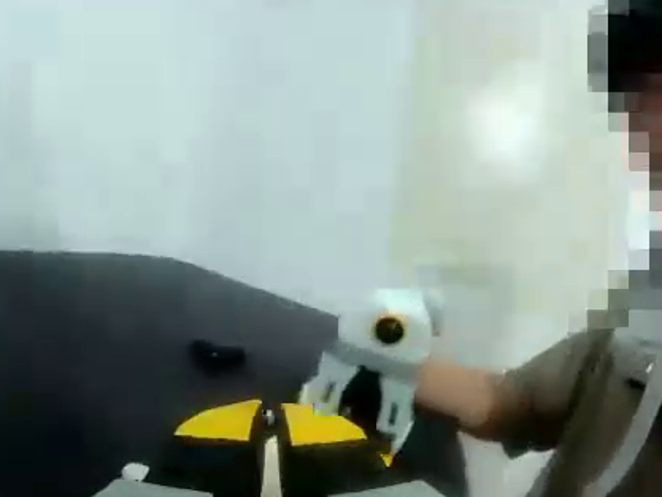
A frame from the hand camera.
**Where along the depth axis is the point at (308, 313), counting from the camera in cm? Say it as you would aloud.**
Seventy centimetres.

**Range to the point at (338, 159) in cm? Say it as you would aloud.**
Seventy-six centimetres.

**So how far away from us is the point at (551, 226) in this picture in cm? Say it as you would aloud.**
Sixty-five centimetres.

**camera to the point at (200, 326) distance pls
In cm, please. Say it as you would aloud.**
Forty-one centimetres.

